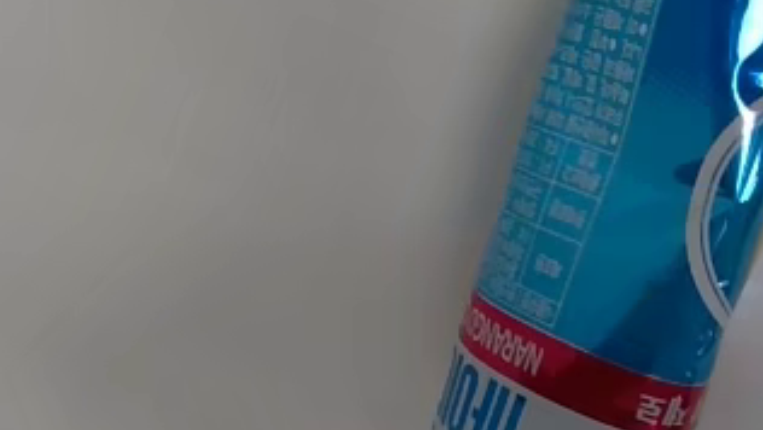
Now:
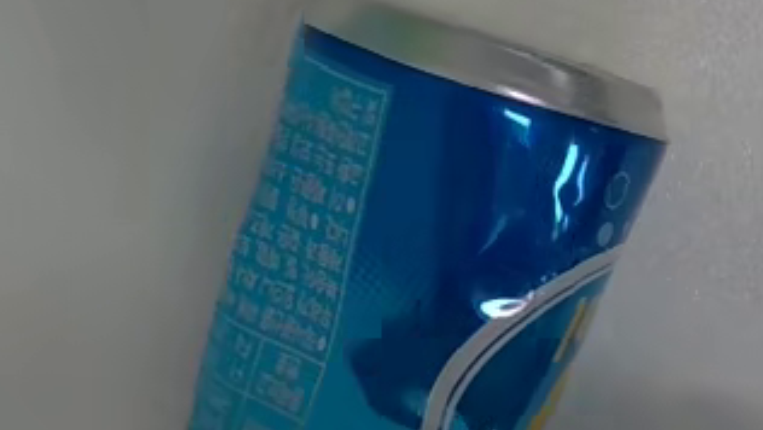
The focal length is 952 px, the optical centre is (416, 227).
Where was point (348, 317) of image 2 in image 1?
[639, 114]
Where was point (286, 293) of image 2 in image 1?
[586, 104]
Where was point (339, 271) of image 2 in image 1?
[631, 81]
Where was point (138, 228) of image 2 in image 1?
[431, 98]
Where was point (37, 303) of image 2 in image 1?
[346, 163]
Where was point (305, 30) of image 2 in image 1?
out of view
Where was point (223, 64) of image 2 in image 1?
out of view
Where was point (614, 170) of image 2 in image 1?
out of view
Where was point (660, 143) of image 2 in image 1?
out of view
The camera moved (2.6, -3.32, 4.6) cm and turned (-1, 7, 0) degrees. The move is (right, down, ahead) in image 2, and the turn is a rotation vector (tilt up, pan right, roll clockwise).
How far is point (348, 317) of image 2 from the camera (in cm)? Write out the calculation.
Match in image 1: (639, 114)
Lens distortion: small
Corrected for the turn = (639, 114) rotated by (1, -7, 0) degrees = (519, 100)
Shift in y = 100 - 317 = -217 px
Pixels from centre = 100 - 227 = -127 px
Depth = (focal length * move down - pixels from centre * move ahead) / shift = (952 * (-3.32) - (-127) * 4.6) / (-217) = (-3160.64 - (-584.2)) / (-217) = -2576.44 / (-217) = 11.9 cm
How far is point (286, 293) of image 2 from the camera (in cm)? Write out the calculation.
Match in image 1: (586, 104)
Lens distortion: small
Corrected for the turn = (586, 104) rotated by (1, -7, 0) degrees = (468, 89)
Shift in y = 89 - 293 = -204 px
Pixels from centre = 89 - 227 = -138 px
Depth = (focal length * move down - pixels from centre * move ahead) / shift = (952 * (-3.32) - (-138) * 4.6) / (-204) = (-3160.64 - (-634.8)) / (-204) = -2525.84 / (-204) = 12.4 cm
